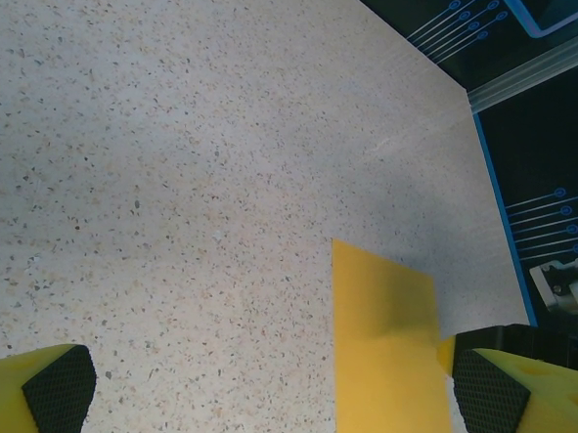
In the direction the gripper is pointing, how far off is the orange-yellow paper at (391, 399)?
7.2 in

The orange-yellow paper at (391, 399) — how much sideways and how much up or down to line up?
right by 4.5 in, then down by 9.5 in

